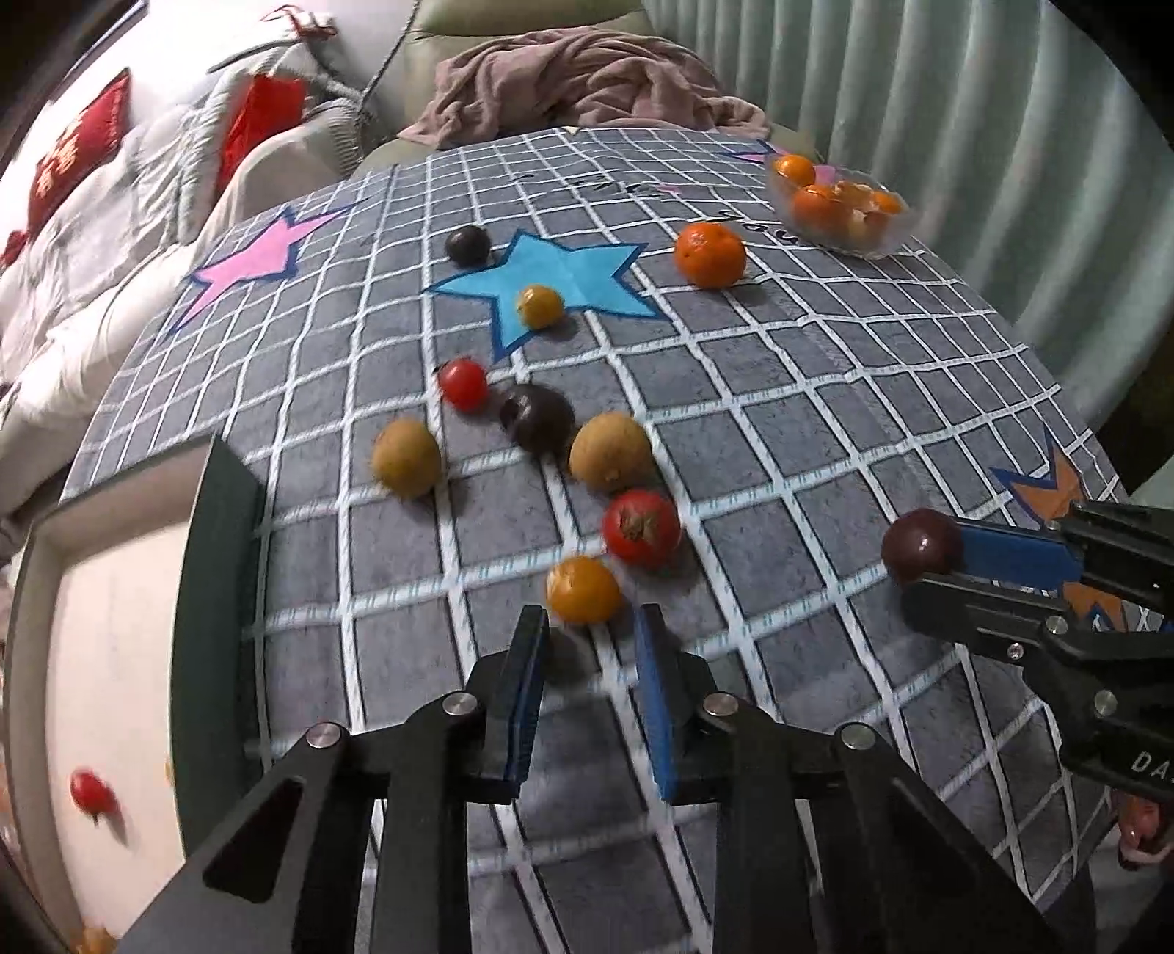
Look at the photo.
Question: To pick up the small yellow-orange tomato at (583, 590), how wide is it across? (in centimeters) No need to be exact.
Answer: ~2 cm

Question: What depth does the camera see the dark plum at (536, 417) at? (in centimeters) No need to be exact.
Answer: ~15 cm

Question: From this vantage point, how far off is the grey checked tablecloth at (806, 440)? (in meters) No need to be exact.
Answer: ~0.17 m

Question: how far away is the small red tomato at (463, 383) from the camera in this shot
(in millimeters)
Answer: ~165 mm

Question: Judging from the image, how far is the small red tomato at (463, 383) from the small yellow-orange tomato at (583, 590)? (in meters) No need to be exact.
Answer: ~0.10 m

